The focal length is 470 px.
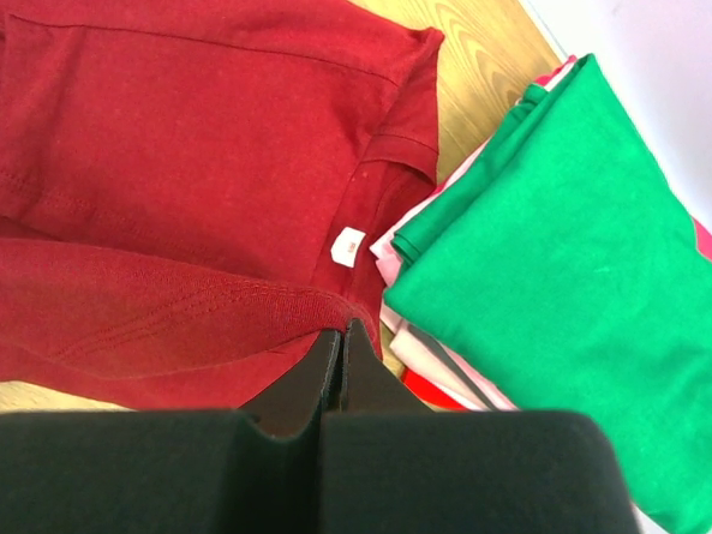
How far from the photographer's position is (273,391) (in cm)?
9.0

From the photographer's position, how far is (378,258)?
0.332 m

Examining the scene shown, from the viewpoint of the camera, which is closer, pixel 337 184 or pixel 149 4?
pixel 149 4

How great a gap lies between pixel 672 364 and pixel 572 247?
0.357 ft

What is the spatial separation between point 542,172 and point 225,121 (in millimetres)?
196

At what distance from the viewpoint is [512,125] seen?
306 mm

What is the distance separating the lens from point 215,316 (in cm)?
15.9

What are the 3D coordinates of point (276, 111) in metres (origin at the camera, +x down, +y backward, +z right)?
(-0.099, -0.298, -0.050)

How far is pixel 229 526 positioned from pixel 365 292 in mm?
298

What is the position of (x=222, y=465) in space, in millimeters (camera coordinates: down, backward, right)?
(15, -36, -10)

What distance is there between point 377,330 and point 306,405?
26.3cm

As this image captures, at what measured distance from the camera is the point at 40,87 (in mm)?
248

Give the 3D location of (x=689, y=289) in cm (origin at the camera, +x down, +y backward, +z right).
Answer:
(1.6, -32.3, 23.4)

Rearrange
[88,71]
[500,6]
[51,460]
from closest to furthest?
[51,460] < [88,71] < [500,6]

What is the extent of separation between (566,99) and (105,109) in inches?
10.70

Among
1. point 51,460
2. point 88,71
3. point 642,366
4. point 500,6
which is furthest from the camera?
point 500,6

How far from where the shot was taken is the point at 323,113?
309mm

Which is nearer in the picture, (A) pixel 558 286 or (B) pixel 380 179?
(A) pixel 558 286

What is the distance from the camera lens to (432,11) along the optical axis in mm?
342

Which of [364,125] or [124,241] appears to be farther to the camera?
[364,125]

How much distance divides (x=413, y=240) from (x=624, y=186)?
143mm

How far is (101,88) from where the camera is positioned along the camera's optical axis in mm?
262

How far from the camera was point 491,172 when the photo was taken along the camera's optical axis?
292 mm
